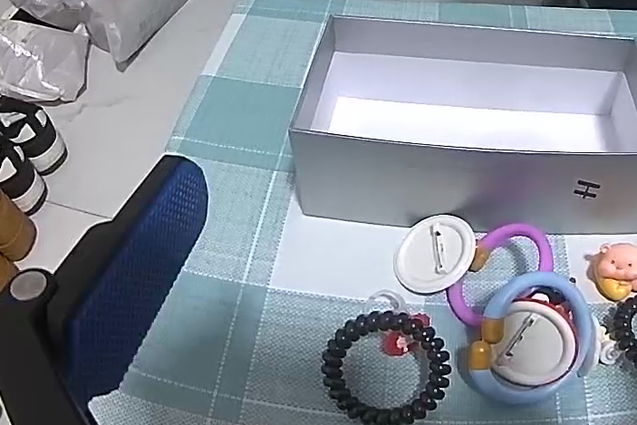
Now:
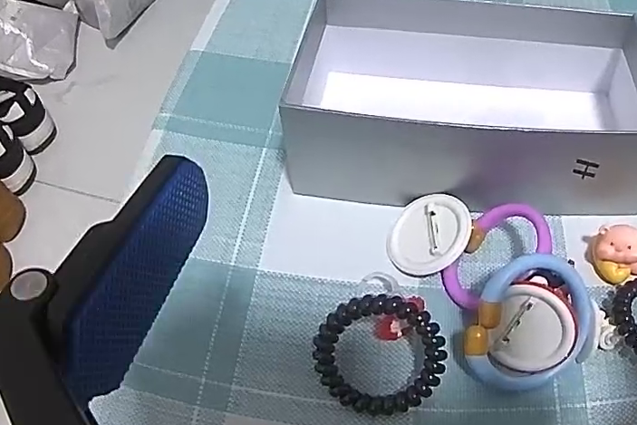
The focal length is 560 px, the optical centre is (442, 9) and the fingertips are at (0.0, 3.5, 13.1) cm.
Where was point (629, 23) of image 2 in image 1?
[630, 46]
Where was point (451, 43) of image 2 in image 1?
[457, 67]
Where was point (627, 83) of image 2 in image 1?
[628, 105]
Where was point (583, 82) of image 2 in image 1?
[586, 105]
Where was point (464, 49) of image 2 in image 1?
[469, 73]
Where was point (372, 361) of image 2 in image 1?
[379, 375]
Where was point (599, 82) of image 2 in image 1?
[601, 105]
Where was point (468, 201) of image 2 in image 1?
[472, 222]
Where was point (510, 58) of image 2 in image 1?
[514, 82]
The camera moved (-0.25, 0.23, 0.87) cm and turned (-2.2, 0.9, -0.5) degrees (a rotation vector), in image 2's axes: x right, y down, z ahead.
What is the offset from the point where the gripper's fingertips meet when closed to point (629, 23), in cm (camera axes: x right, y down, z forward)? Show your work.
Match in image 1: (630, 46)
Lens distortion: small
Without the rotation = (630, 46) rotated by (2.2, -0.9, 0.5) degrees = (620, 26)
Parallax in x = 620 − 629 = -9 px, too small to triangulate
Depth ≈ 31.3 cm
Right of the camera ≈ 10.9 cm
Down from the camera ≈ 0.8 cm
Offset = (right, down, depth) − fingertips = (10.9, 0.8, 31.3) − (0.0, 3.5, 13.1) = (10.9, -2.7, 18.2) cm
If I closed now, would that point be between the fingertips? no
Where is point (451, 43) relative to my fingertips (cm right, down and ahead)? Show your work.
Match in image 1: (457, 67)
Lens distortion: small
Without the rotation = (457, 67) rotated by (2.2, -0.9, 0.5) degrees = (448, 45)
Parallax in x = 448 − 451 = -3 px, too small to triangulate
Depth ≈ 32.5 cm
Right of the camera = (x − centre x) × depth / focal length = (451 − 442) × 32.5 / 560 = 0.5 cm
Down from the camera = (y − centre y) × depth / focal length = (43 − 9) × 32.5 / 560 = 2.0 cm
Offset = (right, down, depth) − fingertips = (0.5, 2.0, 32.5) − (0.0, 3.5, 13.1) = (0.5, -1.5, 19.4) cm
If I closed now, would that point be between the fingertips? no
